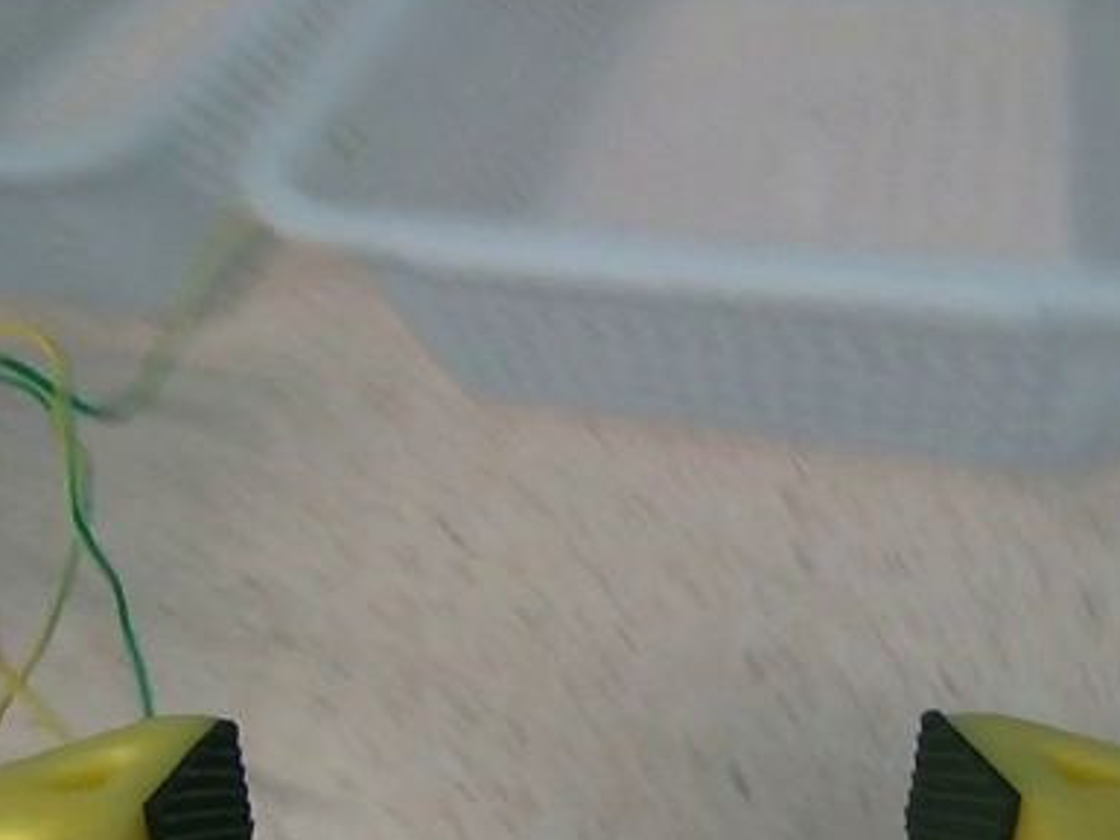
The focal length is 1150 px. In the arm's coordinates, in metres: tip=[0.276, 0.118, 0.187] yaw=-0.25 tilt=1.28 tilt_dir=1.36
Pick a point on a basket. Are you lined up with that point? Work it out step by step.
Basket: at (850, 80)
Spot straight below the gripper: below the picture
Gap right in the picture: about 0.096 m
Gap up in the picture: about 0.375 m
Picture right, in the arm's axes = (cos(yaw), sin(yaw)) = (cos(-0.25), sin(-0.25)) = (0.969, -0.247)
Picture up, in the arm's axes = (-sin(yaw), cos(yaw)) = (0.247, 0.969)
Move = gap right * picture right + gap up * picture up = 0.096 * (0.969, -0.247) + 0.375 * (0.247, 0.969) = (0.186, 0.340) m
Target = tip + move = (0.276, 0.118) + (0.186, 0.340) = (0.462, 0.458) m
Distance to move = sqrt(0.186^2 + 0.340^2) = 0.388 m
Lined up (within 0.02 m)? 0.388 >= 0.02, so no
